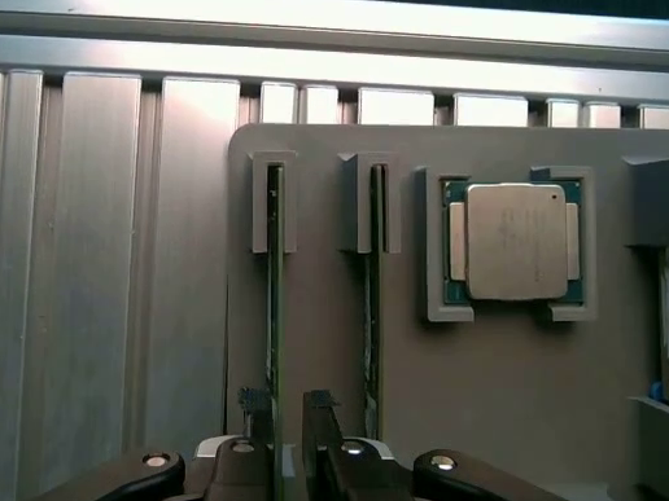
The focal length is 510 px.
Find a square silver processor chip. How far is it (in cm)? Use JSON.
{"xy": [516, 220], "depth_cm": 18.6}
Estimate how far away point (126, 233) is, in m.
0.205
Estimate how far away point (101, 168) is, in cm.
20.6
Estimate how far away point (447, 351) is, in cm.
19.6
